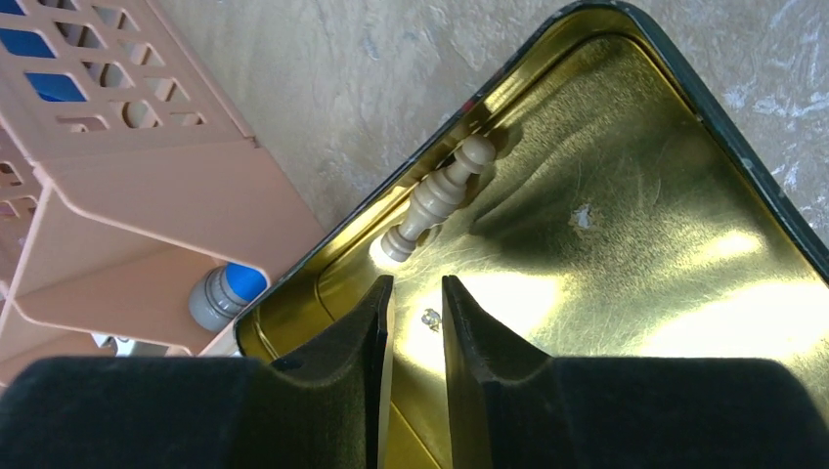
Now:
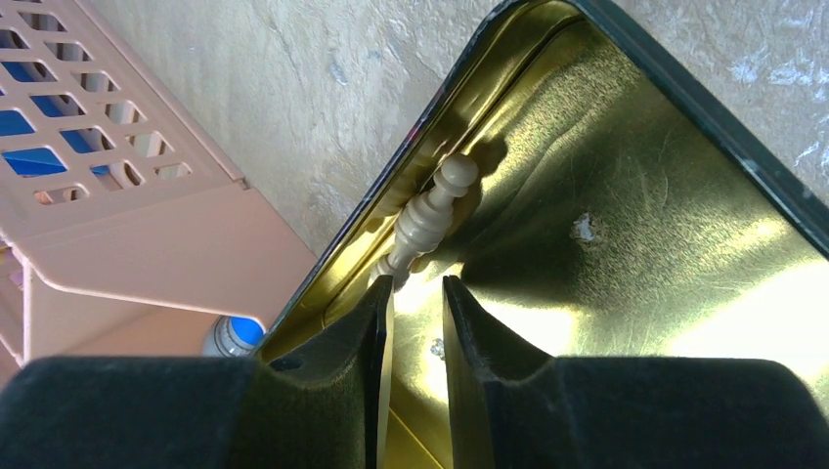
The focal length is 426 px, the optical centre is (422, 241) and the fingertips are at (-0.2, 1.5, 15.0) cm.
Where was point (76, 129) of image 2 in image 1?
[97, 62]
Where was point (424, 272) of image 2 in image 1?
[427, 243]
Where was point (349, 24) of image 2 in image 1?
[390, 4]
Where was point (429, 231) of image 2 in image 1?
[447, 203]
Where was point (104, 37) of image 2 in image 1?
out of view
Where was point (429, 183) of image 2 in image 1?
[449, 159]
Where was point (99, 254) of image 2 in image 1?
[118, 186]
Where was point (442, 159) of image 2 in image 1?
[463, 140]
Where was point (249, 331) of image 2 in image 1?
[245, 284]
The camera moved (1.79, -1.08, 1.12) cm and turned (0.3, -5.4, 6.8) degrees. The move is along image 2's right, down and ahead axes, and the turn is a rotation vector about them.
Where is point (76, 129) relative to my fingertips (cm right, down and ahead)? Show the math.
Match in image 1: (97, 62)
Lens distortion: small
Without the rotation = (97, 62) rotated by (-0.3, 5.4, -6.8) degrees = (140, 111)
Disparity in x = 140 - 76 = 64 px
Pixels from centre = 140 - 422 = -282 px
Depth = (focal length × move right - pixels from centre × move ahead) / disparity = (426 × 1.79 - (-282) × 1.12) / 64 = (762.54 - (-315.84)) / 64 = 1078.38 / 64 = 16.8 cm
Right of the camera ≈ -13.8 cm
Down from the camera ≈ -4.5 cm
Offset = (right, down, depth) - fingertips = (-13.8, -4.5, 16.8) - (-0.2, 1.5, 15.0) = (-13.6, -6.0, 1.8) cm
Between the fingers? no
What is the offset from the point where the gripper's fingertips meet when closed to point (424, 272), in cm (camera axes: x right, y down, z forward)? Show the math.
Match in image 1: (427, 243)
Lens distortion: small
Without the rotation = (427, 243) rotated by (-0.3, 5.4, -6.8) degrees = (468, 242)
Disparity in x = 468 - 424 = 44 px
Pixels from centre = 468 - 422 = 46 px
Depth = (focal length × move right - pixels from centre × move ahead) / disparity = (426 × 1.79 - 46 × 1.12) / 44 = (762.54 - 51.52) / 44 = 711.02 / 44 = 16.2 cm
Right of the camera = (x - centre x) × depth / focal length = (424 - 422) × 16.2 / 426 = 0.1 cm
Down from the camera = (y - centre y) × depth / focal length = (272 - 241) × 16.2 / 426 = 1.2 cm
Offset = (right, down, depth) - fingertips = (0.1, 1.2, 16.2) - (-0.2, 1.5, 15.0) = (0.3, -0.3, 1.2) cm
Between the fingers? maybe
